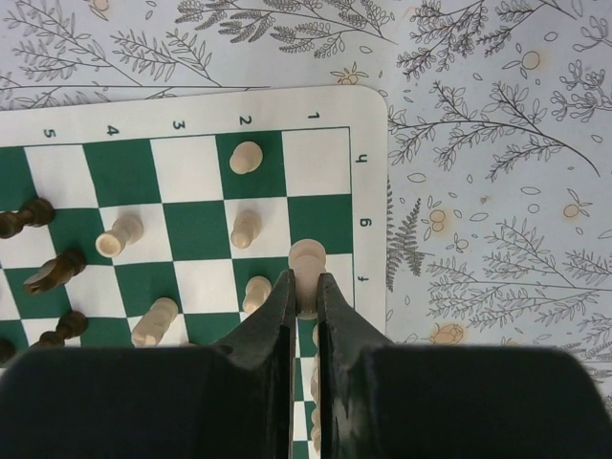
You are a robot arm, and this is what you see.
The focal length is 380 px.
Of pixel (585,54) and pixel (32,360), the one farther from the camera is pixel (585,54).
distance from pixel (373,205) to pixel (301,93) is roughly 7.4 centimetres
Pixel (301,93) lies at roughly 20.0 centimetres from the camera.
